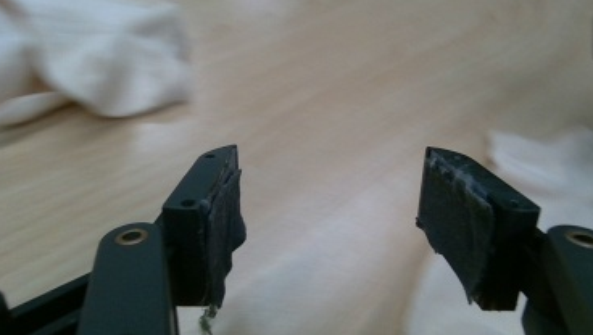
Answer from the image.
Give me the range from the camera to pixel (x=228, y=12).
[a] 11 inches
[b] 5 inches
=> [a] 11 inches
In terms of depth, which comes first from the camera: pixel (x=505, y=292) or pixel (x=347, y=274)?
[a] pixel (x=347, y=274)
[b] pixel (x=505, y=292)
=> [b] pixel (x=505, y=292)
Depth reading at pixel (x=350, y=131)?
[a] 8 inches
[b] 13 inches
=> [a] 8 inches
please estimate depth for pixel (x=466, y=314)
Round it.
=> 5 inches
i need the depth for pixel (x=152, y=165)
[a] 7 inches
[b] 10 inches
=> [a] 7 inches
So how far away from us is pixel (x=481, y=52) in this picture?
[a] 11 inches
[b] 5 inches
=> [a] 11 inches
